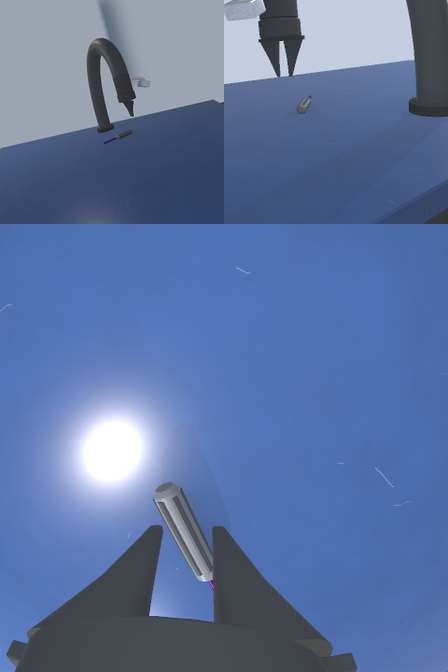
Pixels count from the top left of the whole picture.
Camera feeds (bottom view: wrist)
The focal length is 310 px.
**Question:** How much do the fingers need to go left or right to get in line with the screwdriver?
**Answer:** left: 0.6 cm

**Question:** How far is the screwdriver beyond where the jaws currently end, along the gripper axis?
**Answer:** about 5.4 cm

